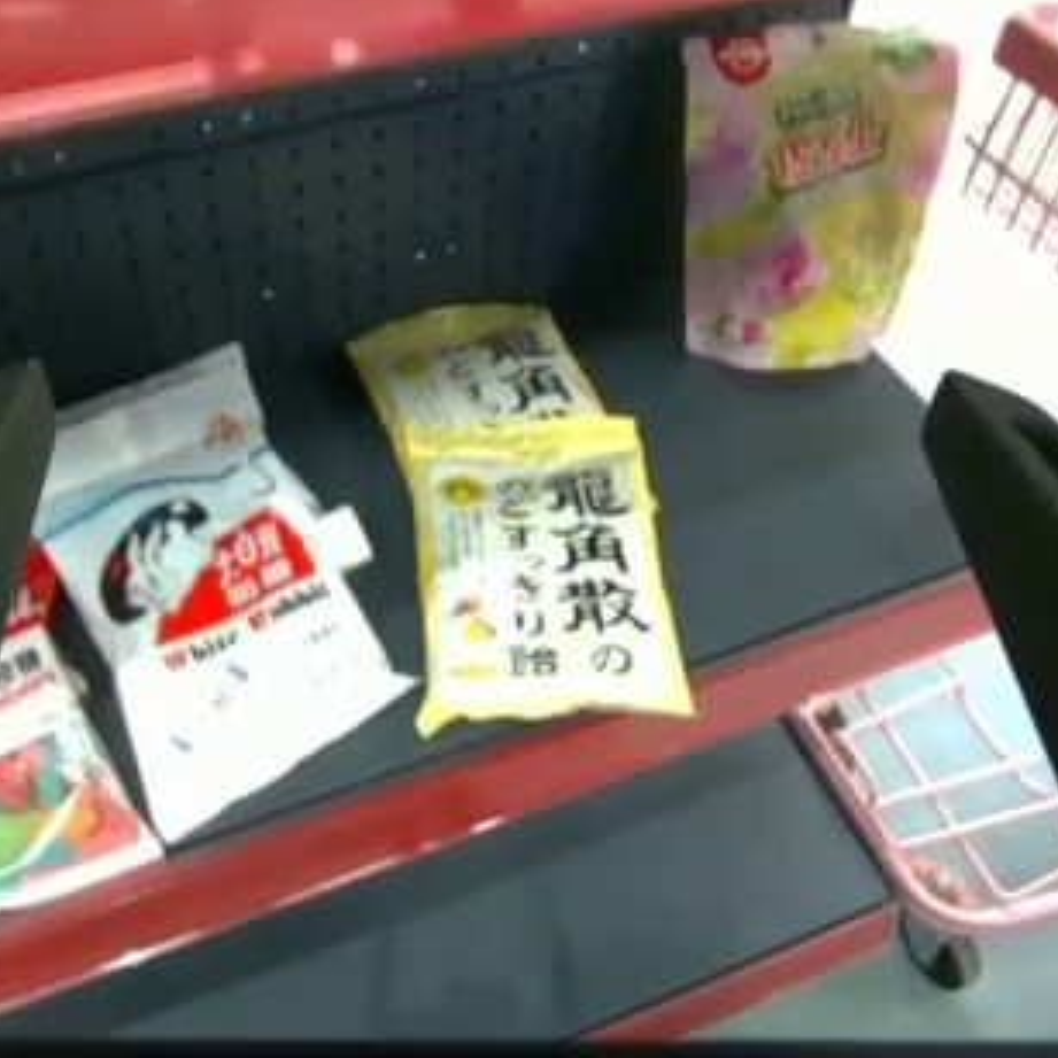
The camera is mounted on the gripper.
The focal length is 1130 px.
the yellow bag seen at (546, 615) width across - 12.2 cm
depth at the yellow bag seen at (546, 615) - 55.9 cm
